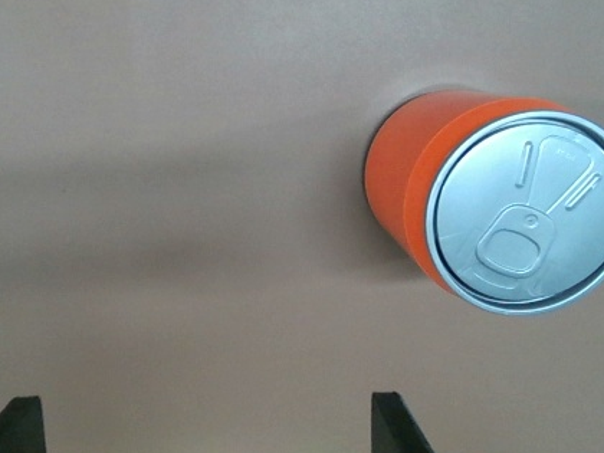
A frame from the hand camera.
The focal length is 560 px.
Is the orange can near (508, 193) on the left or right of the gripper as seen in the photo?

Right

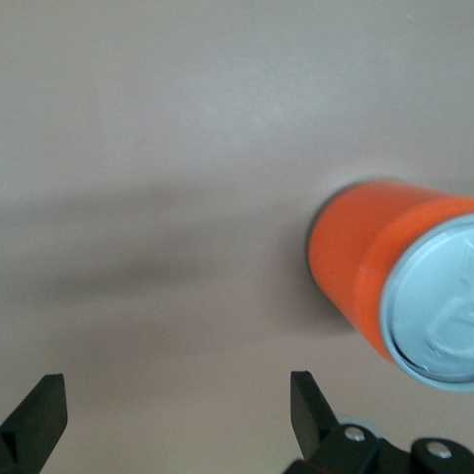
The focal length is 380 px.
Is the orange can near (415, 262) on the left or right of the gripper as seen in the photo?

Right

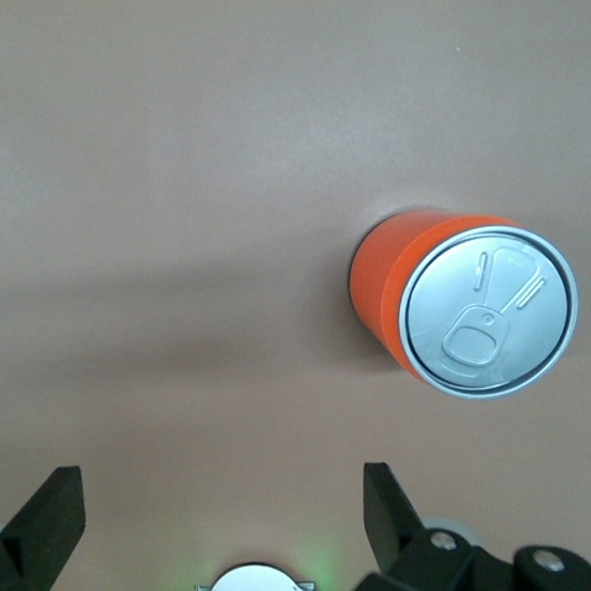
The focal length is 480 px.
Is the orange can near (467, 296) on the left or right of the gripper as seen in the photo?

Right

